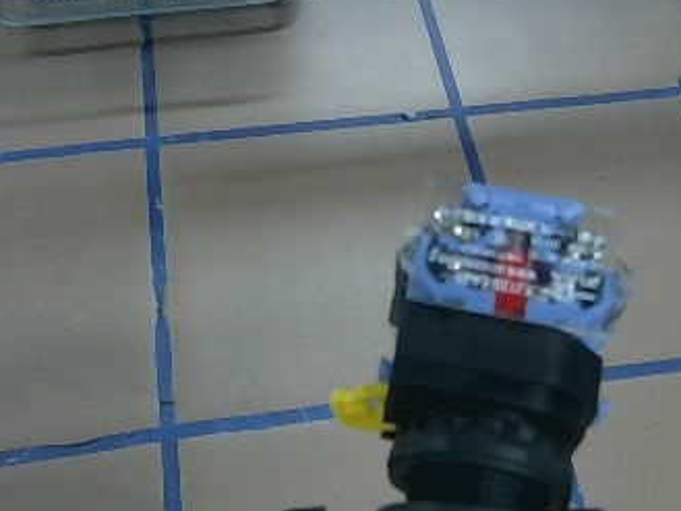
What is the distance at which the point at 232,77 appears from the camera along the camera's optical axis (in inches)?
30.43

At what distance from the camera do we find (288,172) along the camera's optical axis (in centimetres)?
72.0

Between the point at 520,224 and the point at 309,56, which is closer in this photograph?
the point at 520,224

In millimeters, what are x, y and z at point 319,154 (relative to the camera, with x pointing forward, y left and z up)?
(731, 16, 78)

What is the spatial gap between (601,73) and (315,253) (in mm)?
300

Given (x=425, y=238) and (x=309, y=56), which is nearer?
(x=425, y=238)

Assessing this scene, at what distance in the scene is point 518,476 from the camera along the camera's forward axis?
14.9cm

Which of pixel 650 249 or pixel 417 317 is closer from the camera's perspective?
pixel 417 317

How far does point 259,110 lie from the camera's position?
75.4 cm

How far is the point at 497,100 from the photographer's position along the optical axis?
767 millimetres

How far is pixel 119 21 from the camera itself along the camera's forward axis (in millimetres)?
803

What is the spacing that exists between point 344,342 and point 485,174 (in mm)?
180

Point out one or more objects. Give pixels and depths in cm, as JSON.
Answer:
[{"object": "button", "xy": [495, 325], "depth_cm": 15.8}]

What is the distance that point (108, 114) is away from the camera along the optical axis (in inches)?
29.38

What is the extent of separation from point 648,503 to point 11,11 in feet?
2.02

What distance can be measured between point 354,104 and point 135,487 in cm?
34.2

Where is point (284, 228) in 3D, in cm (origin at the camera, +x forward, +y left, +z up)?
(69.2, 4.0, 2.0)

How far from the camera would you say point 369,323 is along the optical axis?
2.131 feet
